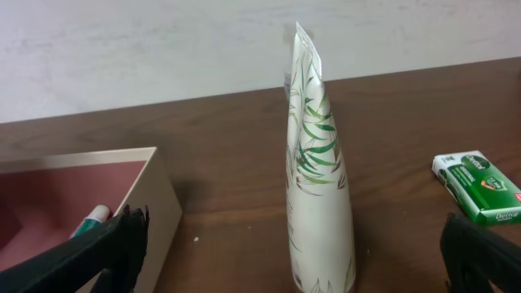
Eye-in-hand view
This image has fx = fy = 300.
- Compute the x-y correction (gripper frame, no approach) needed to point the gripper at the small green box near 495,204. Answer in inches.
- 7.3 in to the right; 4.2 in down
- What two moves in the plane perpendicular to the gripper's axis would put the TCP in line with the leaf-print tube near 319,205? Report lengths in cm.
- 1.5 cm to the right; 4.5 cm down
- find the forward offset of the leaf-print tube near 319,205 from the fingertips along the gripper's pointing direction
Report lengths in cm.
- About 6.9 cm
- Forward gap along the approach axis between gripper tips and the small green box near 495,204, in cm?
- About 14.7 cm
